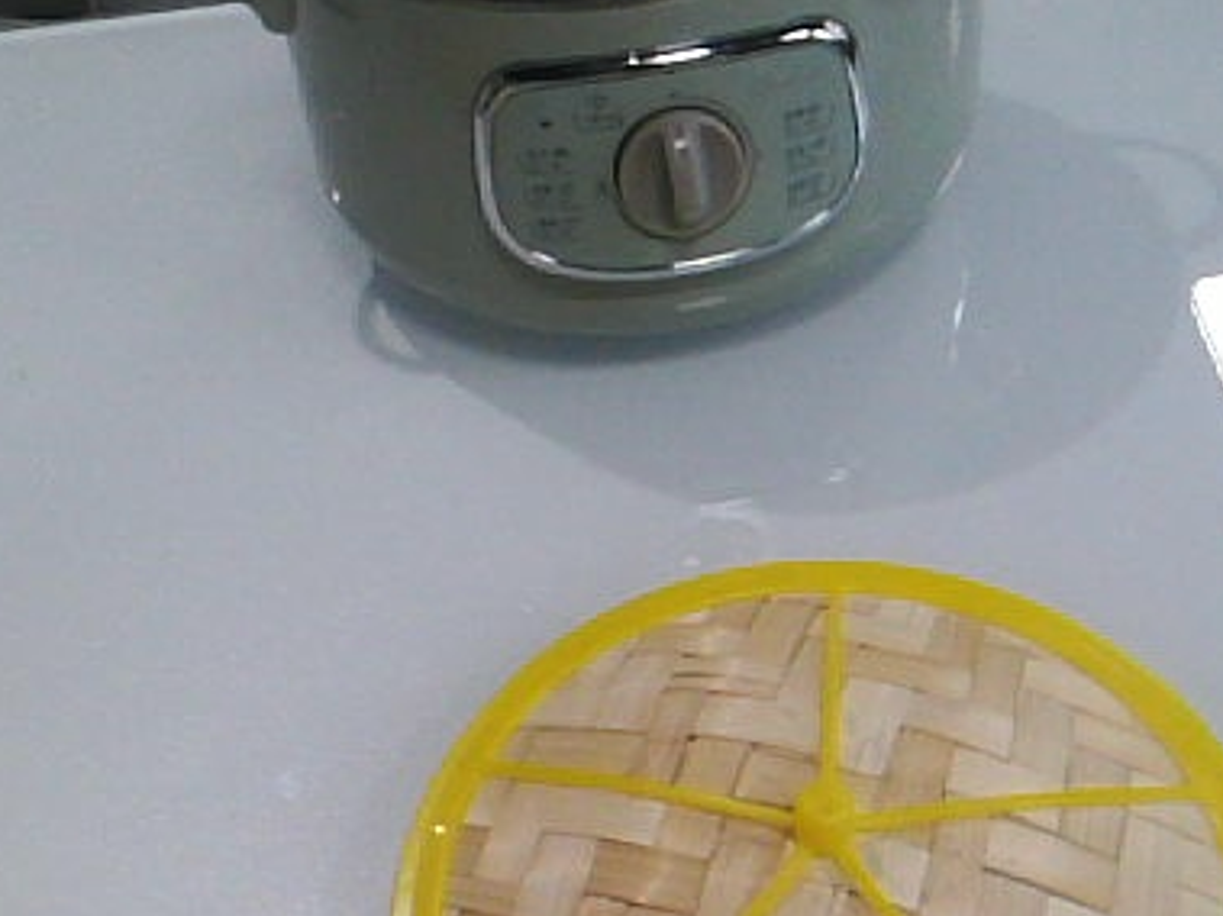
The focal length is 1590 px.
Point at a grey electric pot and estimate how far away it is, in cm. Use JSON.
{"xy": [595, 124], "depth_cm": 47.1}
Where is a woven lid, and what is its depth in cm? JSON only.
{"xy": [788, 769], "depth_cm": 40.1}
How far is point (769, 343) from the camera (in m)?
0.559
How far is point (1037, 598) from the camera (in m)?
0.475
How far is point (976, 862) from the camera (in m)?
0.381
